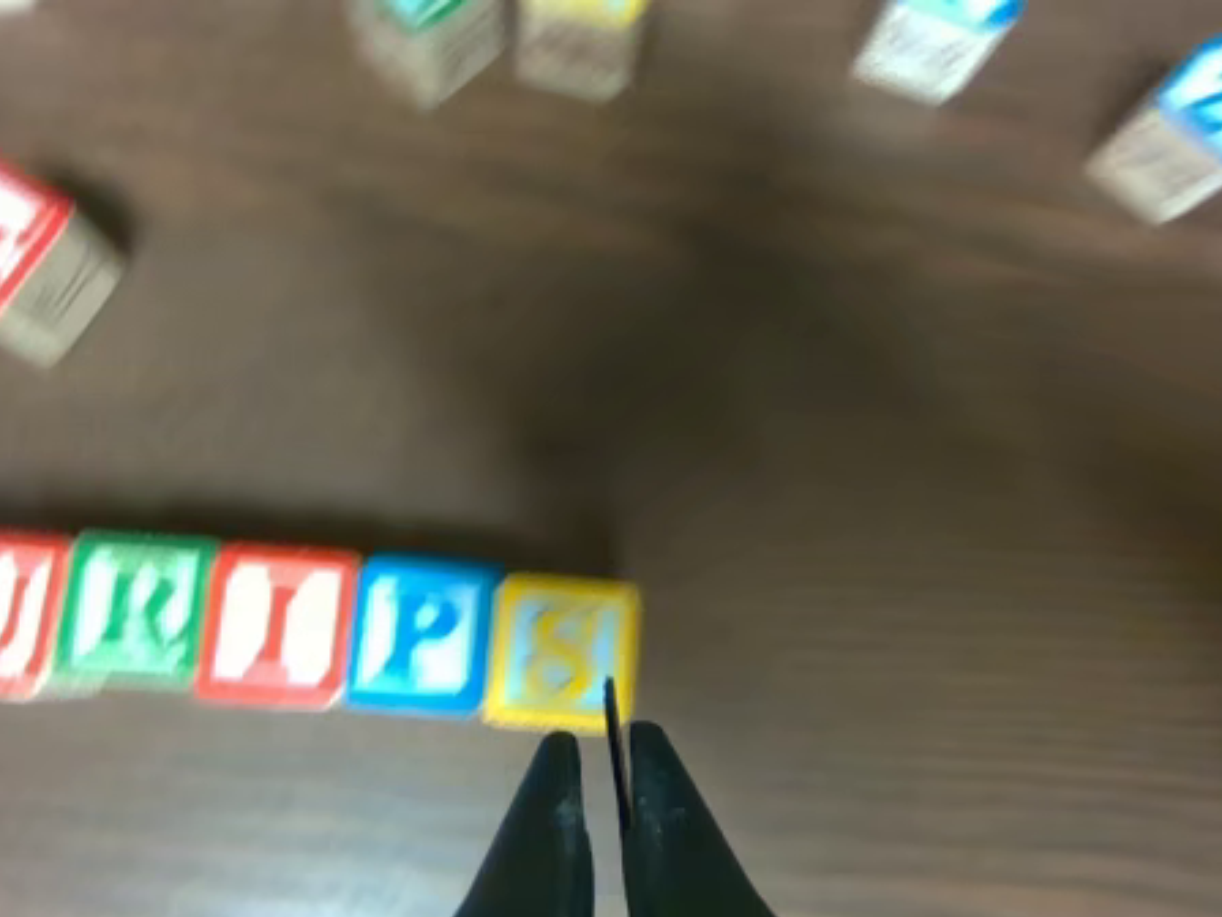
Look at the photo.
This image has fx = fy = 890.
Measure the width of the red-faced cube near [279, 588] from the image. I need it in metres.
0.029 metres
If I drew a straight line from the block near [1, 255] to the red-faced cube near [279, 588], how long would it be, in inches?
3.9 inches
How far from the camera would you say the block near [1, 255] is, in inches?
7.7 inches
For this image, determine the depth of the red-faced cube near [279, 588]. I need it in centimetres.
18.7 centimetres
